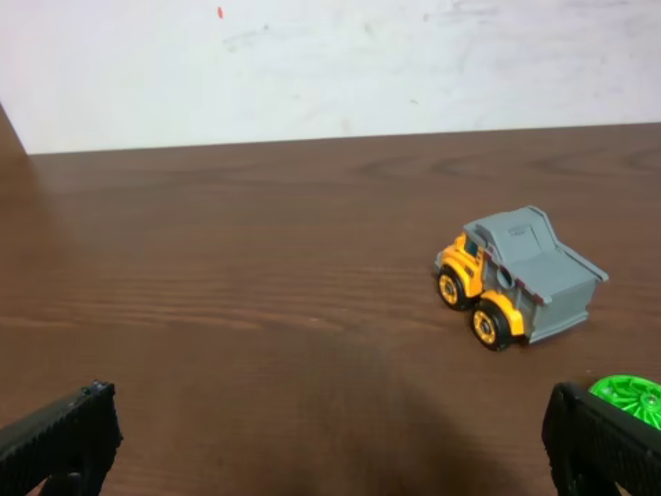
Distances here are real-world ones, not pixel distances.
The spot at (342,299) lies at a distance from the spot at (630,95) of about 45.7 cm.
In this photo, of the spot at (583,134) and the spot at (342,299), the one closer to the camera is the spot at (342,299).
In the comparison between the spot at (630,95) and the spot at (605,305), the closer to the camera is the spot at (605,305).
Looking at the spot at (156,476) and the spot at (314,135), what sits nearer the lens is the spot at (156,476).
